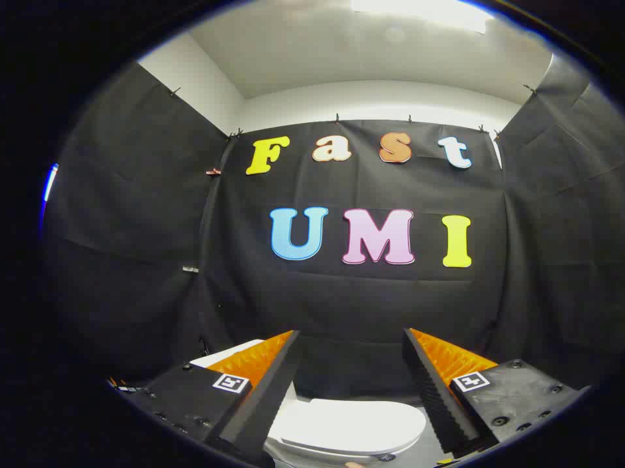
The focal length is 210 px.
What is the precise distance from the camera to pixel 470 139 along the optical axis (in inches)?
49.98

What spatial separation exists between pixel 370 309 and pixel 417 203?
728 mm

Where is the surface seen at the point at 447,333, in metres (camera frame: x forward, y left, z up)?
(0.820, -0.667, -0.596)

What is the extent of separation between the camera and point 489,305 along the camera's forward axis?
0.798m

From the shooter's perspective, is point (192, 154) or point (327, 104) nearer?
point (192, 154)

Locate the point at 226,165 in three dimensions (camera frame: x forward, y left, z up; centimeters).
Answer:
(158.4, 72.7, 63.8)

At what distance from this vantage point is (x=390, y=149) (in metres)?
1.350

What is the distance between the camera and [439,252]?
0.965 metres

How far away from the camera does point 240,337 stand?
1.110 metres

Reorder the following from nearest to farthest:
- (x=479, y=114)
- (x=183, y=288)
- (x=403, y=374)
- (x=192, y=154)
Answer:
(x=403, y=374)
(x=183, y=288)
(x=192, y=154)
(x=479, y=114)

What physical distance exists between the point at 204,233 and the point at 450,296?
1.548 meters

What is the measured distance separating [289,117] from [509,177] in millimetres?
2488

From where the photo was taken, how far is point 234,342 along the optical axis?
3.651 feet

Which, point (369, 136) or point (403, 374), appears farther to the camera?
point (369, 136)

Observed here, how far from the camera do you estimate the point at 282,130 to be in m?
1.657

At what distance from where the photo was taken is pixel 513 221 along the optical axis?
0.881 metres

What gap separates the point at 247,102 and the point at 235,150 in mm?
2200

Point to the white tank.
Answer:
(226, 354)

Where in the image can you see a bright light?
[418,10]
